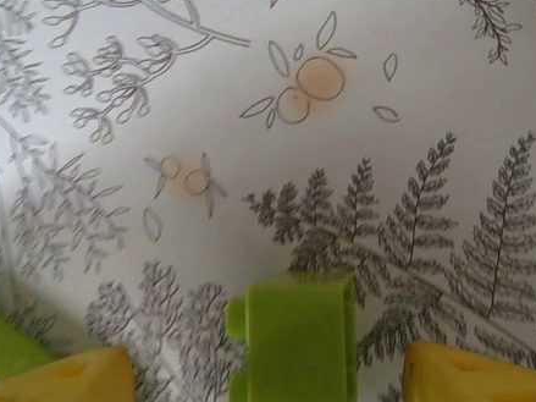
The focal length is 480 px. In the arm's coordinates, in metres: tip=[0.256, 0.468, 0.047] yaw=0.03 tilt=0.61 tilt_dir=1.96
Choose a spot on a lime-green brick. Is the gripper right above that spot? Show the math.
Lime-green brick: at (296, 391)
Where the gripper would land: (268, 368)
Offset right in the picture ≈ 0.005 m
Offset up in the picture ≈ -0.004 m
Picture right, in the arm's axes = (cos(yaw), sin(yaw)) = (cos(0.03), sin(0.03)) = (1.000, 0.030)
Picture up, in the arm's axes = (-sin(yaw), cos(yaw)) = (-0.030, 1.000)
Move = offset right × picture right + offset up × picture up = 0.005 × (1.000, 0.030) + (-0.004) × (-0.030, 1.000) = (0.005, -0.004) m
Target = tip + move = (0.256, 0.468) + (0.005, -0.004) = (0.261, 0.464) m
Distance to move = √(0.005² + (-0.004)²) = 0.006 m
Lined up (within 0.02 m)? 0.006 < 0.02, so yes
